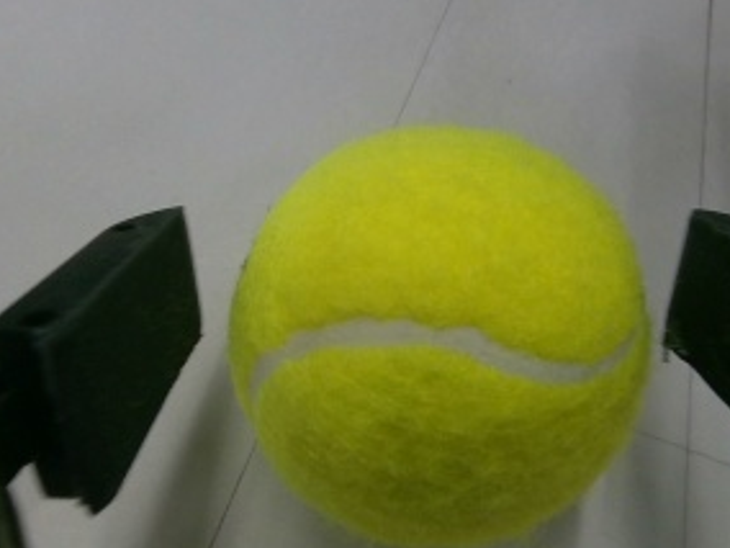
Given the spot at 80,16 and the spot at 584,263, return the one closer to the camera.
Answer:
spot at 584,263
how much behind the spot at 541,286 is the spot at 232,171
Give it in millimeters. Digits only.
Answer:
82
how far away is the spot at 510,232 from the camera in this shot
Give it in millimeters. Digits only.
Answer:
67
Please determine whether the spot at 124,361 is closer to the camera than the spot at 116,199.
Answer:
Yes
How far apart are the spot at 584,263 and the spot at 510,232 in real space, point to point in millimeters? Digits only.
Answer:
11
